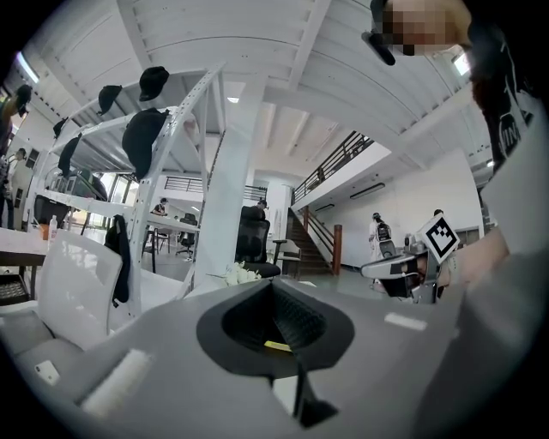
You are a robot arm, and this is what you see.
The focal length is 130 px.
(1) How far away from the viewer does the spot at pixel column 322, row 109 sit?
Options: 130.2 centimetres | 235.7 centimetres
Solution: 130.2 centimetres
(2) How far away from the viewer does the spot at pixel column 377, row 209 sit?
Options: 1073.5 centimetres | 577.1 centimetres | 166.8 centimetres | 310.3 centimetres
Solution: 310.3 centimetres
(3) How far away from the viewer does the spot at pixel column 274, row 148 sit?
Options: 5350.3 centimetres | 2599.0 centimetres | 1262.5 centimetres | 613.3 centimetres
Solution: 613.3 centimetres
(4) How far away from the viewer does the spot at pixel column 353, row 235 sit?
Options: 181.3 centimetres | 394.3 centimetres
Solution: 394.3 centimetres
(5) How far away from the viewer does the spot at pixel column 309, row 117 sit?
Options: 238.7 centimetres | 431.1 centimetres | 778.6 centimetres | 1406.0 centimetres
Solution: 431.1 centimetres
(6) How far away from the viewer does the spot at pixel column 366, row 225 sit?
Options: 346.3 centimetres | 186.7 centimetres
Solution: 346.3 centimetres
